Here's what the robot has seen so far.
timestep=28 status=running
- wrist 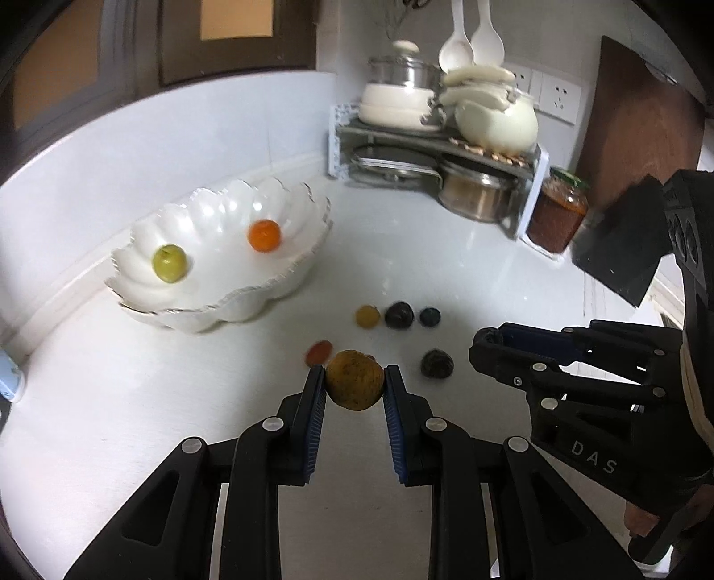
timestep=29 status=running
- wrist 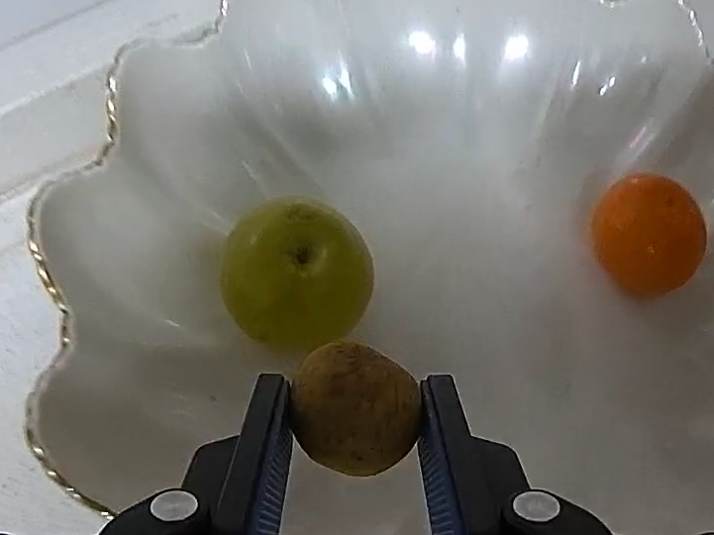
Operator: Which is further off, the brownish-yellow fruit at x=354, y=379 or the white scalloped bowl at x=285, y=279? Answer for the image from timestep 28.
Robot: The white scalloped bowl
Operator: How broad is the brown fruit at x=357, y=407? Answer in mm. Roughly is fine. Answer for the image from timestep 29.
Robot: 26 mm
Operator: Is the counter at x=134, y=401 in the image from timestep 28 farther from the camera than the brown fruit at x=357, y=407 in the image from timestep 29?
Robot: Yes
